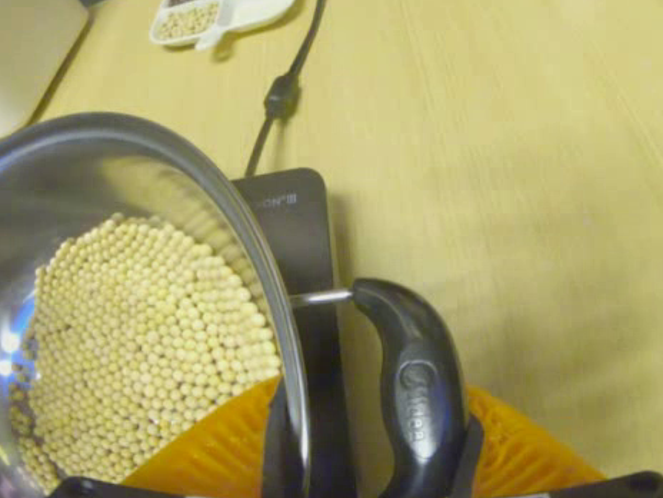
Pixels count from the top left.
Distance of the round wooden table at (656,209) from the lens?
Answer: 23.3 centimeters
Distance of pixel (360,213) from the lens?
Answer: 28.0 centimeters
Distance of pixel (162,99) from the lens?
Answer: 35.8 centimeters
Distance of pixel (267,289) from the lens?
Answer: 13.3 centimeters
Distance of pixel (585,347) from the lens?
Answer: 21.7 centimeters
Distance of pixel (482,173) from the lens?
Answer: 27.2 centimeters
